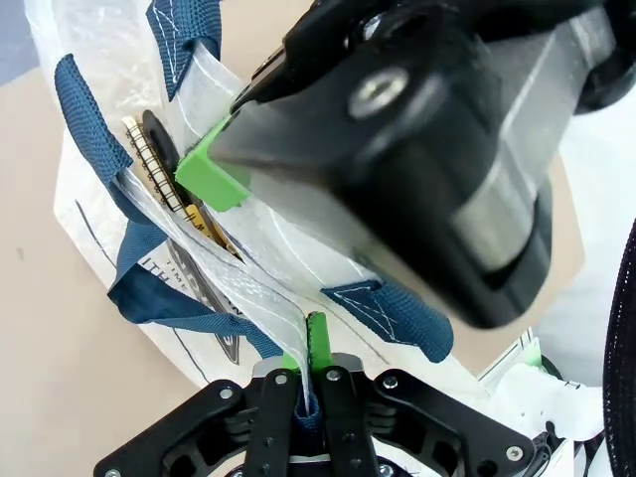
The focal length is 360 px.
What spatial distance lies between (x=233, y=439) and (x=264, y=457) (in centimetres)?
3.1

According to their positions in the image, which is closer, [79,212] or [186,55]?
[186,55]

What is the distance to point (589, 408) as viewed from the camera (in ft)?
1.563

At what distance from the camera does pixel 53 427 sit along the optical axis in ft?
0.905

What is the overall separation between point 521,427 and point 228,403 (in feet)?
2.504

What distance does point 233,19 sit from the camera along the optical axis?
35.7cm

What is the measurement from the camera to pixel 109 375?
0.306m

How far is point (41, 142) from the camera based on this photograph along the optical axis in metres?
0.284

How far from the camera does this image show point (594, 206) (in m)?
1.015

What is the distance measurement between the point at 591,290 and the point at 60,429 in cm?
164.0

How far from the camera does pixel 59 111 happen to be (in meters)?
0.290

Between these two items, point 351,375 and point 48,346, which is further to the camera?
point 48,346

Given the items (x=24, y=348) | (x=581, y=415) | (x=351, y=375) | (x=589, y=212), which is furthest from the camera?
(x=589, y=212)

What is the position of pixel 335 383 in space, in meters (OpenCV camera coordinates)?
(0.005, 0.041, 0.101)

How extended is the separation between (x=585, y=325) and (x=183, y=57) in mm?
1705

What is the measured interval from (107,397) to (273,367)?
30.0 cm

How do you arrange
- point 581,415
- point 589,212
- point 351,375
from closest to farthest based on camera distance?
point 351,375 < point 581,415 < point 589,212

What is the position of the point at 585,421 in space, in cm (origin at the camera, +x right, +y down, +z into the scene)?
(49.8, 33.1, 47.1)

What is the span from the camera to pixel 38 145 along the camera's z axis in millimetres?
283

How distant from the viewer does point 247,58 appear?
363 millimetres

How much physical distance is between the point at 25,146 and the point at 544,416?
91.3 centimetres

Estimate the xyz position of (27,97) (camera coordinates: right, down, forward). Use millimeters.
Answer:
(-314, -157, 274)
